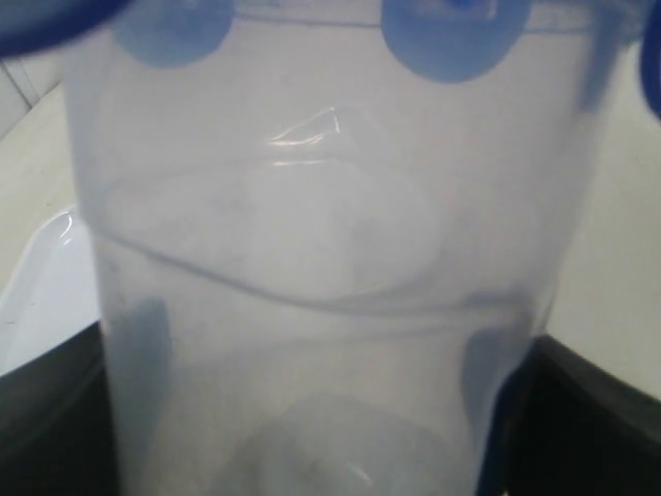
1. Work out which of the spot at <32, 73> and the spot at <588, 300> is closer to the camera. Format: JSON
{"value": "spot at <588, 300>"}
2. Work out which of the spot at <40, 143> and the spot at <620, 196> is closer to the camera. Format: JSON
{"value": "spot at <620, 196>"}
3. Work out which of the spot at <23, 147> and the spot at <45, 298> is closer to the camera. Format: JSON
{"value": "spot at <45, 298>"}
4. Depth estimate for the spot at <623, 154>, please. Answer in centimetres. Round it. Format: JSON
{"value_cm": 25}
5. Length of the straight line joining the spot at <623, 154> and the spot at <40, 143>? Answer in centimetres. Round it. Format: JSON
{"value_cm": 55}
